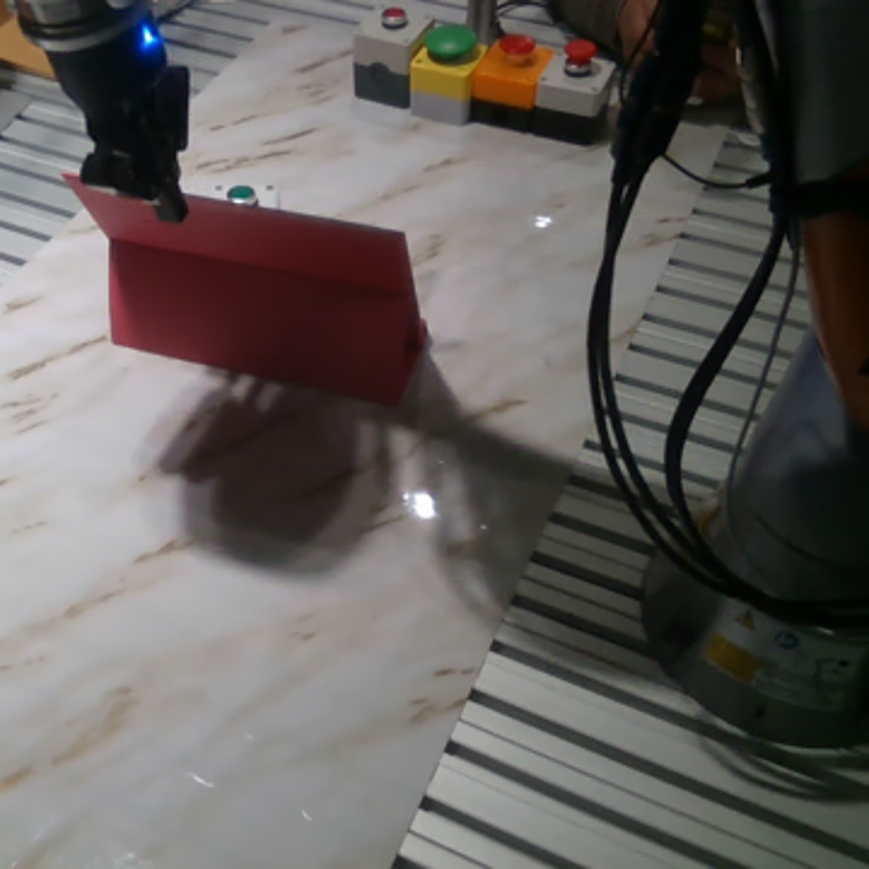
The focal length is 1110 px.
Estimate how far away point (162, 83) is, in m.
0.788
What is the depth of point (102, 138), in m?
0.751
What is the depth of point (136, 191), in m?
0.779
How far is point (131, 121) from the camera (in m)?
0.760
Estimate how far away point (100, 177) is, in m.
0.751
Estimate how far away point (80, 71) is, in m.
0.713
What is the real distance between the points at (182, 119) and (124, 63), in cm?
10.8
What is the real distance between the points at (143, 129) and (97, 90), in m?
0.048
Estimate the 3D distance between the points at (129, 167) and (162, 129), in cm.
3.7
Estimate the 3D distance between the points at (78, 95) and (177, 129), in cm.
10.2
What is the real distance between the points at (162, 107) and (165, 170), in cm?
5.7
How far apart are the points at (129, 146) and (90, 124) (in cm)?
3.1
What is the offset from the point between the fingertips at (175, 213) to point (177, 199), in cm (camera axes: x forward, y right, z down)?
-0.9, 0.3, -0.9
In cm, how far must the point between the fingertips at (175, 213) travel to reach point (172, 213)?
1.6
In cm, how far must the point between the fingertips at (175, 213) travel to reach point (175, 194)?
1.7
